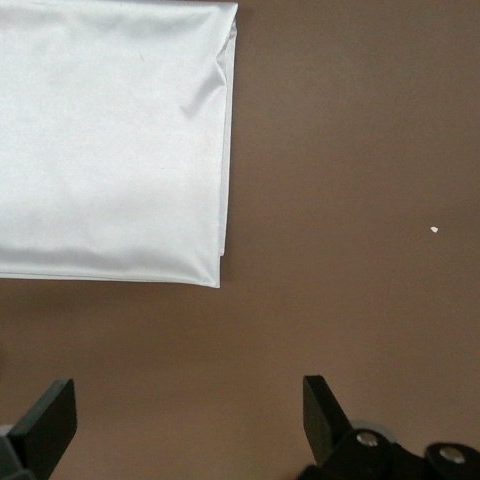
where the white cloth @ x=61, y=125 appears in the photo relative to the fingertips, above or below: above
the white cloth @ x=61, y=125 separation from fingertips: 423 millimeters
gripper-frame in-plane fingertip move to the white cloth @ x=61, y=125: left: 181 millimeters; up: 167 millimeters
